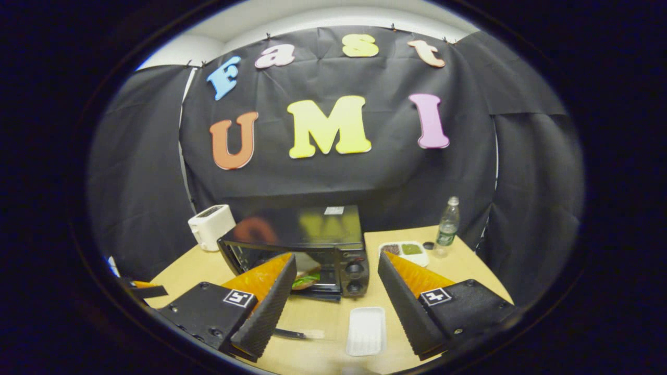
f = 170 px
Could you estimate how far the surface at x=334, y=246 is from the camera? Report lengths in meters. Approximately 0.304 meters.
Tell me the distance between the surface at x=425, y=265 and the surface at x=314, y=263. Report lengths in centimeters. I get 33.6 centimeters.
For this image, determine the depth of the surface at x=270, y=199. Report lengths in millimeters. 752 millimeters from the camera.
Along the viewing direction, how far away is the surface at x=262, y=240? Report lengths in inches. Depth: 13.2 inches.
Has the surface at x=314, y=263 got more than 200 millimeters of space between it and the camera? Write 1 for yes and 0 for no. 1
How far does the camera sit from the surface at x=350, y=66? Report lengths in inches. Looks like 23.4 inches.
